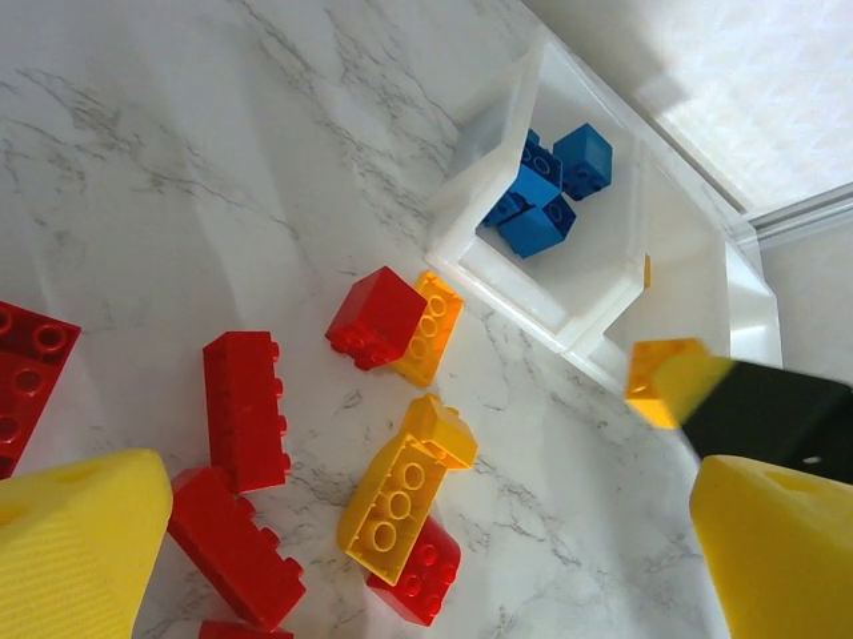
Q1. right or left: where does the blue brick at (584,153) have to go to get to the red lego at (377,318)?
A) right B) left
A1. B) left

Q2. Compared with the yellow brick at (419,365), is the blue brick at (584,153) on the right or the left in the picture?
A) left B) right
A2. B) right

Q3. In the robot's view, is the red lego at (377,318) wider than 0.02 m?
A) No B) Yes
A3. B) Yes

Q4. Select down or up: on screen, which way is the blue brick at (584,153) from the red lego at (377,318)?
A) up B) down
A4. A) up

